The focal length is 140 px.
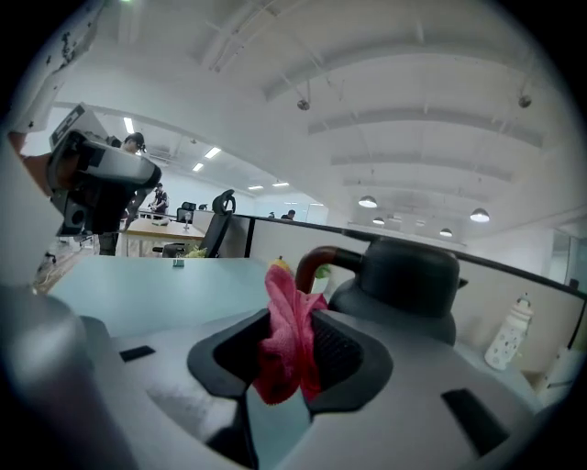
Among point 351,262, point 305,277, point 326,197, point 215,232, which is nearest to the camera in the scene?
point 351,262

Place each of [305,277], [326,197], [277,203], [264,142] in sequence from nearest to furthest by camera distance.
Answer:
1. [305,277]
2. [264,142]
3. [326,197]
4. [277,203]

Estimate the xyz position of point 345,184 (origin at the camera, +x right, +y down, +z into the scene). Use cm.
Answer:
(208.3, -217.4, 513.3)

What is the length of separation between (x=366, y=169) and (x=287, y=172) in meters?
2.725

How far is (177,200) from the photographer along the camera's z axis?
449.6cm

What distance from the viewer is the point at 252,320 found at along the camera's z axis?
0.080 m

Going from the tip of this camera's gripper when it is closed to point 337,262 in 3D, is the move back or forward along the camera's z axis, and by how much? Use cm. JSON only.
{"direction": "forward", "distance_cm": 2.7}

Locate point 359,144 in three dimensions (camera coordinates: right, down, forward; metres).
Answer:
(1.827, -2.602, 3.203)

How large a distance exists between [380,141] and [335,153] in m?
1.423

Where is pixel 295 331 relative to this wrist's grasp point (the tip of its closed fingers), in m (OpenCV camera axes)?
(0.009, 0.015, -0.016)

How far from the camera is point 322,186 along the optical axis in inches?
170.30

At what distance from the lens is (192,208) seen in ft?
8.725

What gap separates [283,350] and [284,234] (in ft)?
1.976

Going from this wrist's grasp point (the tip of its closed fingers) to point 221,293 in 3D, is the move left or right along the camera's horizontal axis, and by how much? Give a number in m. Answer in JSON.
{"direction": "left", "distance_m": 0.198}

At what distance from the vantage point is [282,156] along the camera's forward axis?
2.945 metres

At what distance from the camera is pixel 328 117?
2527 mm

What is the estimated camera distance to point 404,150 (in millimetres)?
2742

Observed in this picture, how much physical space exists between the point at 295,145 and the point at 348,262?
374.7cm

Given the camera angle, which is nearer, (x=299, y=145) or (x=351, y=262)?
(x=351, y=262)

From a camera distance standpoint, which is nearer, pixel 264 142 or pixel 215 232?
pixel 215 232

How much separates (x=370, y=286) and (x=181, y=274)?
1.743 feet

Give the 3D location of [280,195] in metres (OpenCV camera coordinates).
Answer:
(-0.520, -1.765, 5.470)

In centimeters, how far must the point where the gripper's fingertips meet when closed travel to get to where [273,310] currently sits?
1.2

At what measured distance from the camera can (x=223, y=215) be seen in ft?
2.751

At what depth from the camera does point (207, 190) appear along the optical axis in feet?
17.446

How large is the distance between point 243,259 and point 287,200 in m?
4.892

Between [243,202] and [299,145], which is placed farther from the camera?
[243,202]
